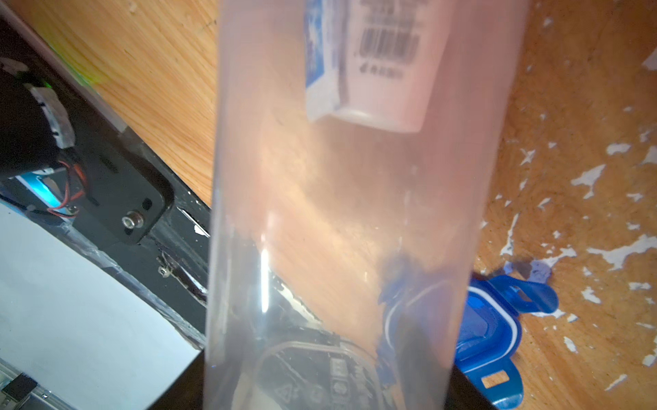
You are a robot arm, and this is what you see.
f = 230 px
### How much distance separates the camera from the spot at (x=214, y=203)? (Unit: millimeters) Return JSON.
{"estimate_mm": 163}

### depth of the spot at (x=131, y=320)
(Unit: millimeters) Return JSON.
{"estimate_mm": 242}

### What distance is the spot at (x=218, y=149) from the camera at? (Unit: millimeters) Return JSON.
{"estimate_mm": 148}

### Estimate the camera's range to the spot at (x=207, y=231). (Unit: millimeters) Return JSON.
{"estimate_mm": 179}

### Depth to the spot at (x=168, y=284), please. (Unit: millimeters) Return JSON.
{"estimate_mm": 208}

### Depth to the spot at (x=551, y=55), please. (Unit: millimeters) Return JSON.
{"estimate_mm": 100}

